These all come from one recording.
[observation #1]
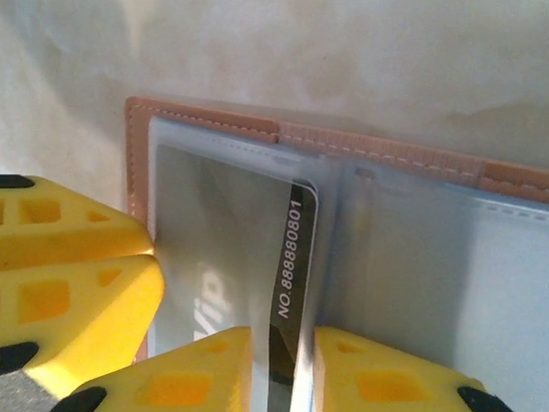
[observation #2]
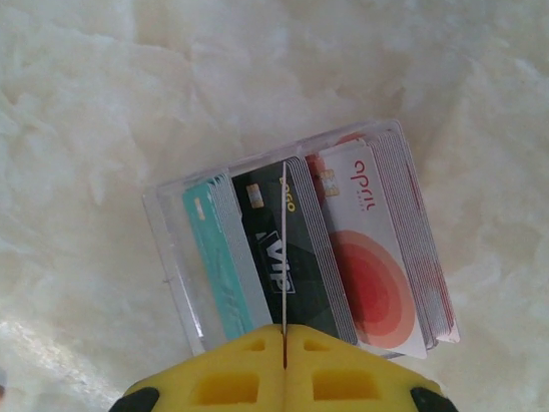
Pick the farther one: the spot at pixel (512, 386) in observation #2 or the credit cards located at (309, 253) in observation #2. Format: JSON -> {"estimate": "spot at pixel (512, 386) in observation #2"}
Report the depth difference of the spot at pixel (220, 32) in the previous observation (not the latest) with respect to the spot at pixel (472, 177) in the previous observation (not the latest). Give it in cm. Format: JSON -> {"estimate_cm": 2.6}
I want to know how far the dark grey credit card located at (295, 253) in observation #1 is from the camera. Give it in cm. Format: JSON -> {"estimate_cm": 8.8}
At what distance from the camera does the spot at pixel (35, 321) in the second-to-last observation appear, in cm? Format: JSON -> {"estimate_cm": 8.7}
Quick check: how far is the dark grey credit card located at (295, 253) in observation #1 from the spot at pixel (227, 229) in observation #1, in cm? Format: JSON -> {"estimate_cm": 2.3}
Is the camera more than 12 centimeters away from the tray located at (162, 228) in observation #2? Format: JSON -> {"estimate": true}
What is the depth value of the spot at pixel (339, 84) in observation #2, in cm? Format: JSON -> {"estimate_cm": 22.5}
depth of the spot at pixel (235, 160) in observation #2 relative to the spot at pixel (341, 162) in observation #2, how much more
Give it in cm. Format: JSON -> {"estimate_cm": 6.5}
